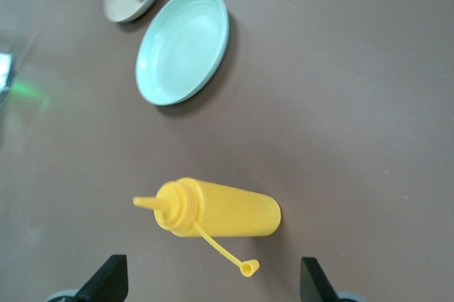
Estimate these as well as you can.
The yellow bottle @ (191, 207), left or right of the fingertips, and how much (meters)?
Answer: 0.02 m to the left
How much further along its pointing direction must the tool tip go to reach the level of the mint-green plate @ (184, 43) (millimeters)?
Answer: 357 mm
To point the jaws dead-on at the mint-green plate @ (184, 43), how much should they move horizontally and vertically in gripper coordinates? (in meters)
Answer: 0.07 m to the left and 0.21 m up
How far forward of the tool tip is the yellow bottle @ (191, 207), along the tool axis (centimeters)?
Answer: 6 cm
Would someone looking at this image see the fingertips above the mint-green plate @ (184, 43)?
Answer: no
